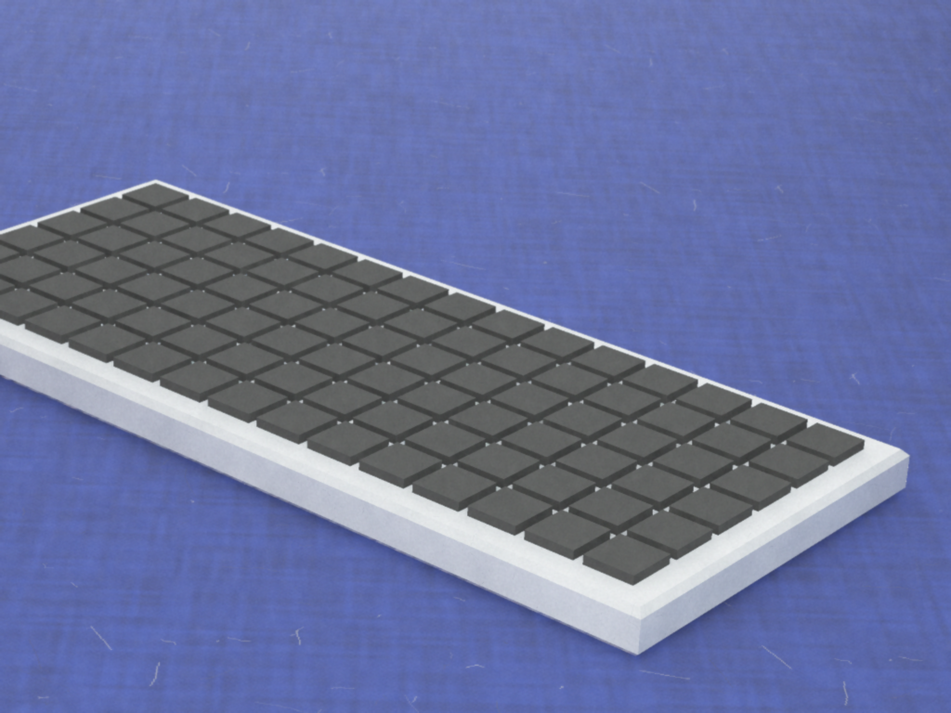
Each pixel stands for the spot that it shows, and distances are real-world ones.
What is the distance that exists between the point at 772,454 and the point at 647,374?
0.06m

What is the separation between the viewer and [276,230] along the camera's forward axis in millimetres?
869

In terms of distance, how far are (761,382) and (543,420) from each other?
10.0cm

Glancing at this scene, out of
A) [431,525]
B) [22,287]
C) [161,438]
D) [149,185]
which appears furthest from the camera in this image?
[149,185]

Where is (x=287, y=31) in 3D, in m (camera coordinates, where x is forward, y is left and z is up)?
(1.128, 0.080, 0.138)

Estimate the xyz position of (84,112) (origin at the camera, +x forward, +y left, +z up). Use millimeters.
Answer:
(1018, 150, 94)

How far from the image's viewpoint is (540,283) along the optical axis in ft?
2.90

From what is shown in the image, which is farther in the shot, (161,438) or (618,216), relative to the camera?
(618,216)

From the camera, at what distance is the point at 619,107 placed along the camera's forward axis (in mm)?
1058

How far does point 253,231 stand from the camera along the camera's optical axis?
86.7 cm

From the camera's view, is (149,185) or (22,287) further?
(149,185)

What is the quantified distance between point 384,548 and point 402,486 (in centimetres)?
1.7

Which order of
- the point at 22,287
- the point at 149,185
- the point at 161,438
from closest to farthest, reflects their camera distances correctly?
the point at 161,438 → the point at 22,287 → the point at 149,185

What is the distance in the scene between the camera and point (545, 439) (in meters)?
0.74

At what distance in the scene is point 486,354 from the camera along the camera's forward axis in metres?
0.79

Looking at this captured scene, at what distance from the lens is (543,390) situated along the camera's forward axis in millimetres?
765

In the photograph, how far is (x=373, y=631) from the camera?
2.190ft

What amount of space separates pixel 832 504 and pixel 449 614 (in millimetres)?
115

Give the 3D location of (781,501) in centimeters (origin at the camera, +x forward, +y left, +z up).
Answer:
(71.5, -8.2, -3.9)

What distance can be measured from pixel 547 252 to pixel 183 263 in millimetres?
137

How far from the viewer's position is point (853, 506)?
0.73m

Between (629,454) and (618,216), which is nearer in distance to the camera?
(629,454)

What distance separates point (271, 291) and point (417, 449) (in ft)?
0.38
